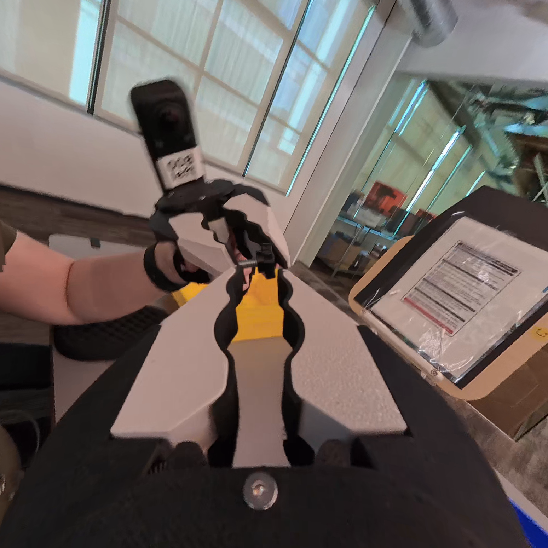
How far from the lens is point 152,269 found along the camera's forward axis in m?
0.34

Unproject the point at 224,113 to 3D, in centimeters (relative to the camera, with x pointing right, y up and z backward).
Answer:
(-50.0, 157.6, -293.6)

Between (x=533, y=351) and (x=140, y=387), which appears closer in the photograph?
(x=140, y=387)

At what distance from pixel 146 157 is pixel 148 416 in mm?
3058

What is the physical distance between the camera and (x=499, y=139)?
465.7 cm

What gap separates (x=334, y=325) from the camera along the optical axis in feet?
0.31

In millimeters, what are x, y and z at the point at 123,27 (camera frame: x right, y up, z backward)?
(-1132, 1831, -2230)

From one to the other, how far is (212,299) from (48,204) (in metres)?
2.94

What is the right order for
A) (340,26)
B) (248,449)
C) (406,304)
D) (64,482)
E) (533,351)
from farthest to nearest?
(340,26) > (406,304) > (533,351) > (248,449) > (64,482)

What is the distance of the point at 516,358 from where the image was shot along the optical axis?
0.51 meters

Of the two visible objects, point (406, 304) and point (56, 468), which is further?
point (406, 304)

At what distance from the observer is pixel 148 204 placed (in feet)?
9.44

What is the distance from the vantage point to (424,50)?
3097 mm

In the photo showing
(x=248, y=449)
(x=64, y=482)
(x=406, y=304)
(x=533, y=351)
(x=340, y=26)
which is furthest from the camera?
(x=340, y=26)

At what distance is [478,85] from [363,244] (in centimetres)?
223.9

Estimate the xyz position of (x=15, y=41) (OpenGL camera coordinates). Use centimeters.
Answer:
(-173.4, 154.2, -196.0)

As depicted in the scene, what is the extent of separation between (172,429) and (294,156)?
389.2 cm

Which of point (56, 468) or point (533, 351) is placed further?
point (533, 351)

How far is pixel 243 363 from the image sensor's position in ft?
1.78

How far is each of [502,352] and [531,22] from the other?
3329 mm

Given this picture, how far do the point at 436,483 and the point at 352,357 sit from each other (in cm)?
3.4

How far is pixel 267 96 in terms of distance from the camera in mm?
3096

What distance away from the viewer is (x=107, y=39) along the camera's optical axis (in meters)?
2.21
